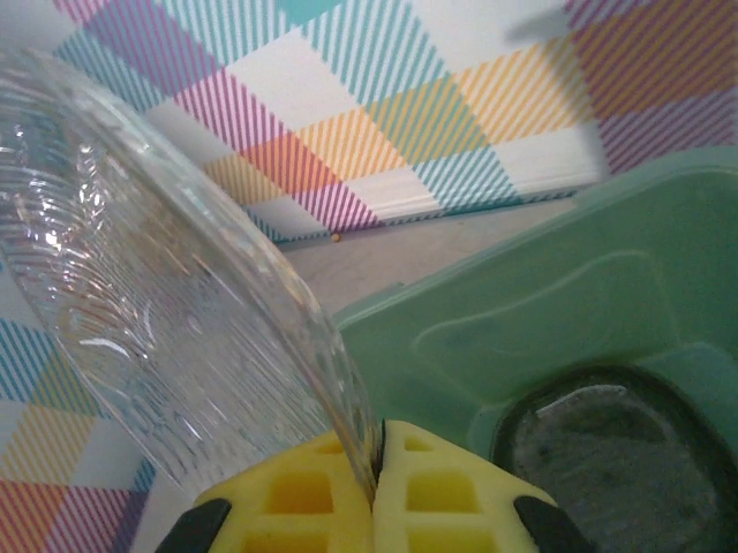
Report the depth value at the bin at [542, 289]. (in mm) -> 260
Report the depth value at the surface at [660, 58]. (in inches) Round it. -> 12
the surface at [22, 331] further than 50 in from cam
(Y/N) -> N
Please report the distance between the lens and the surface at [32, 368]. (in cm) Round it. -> 56
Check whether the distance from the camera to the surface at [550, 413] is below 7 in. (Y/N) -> N
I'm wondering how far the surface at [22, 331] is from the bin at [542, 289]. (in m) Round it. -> 0.61
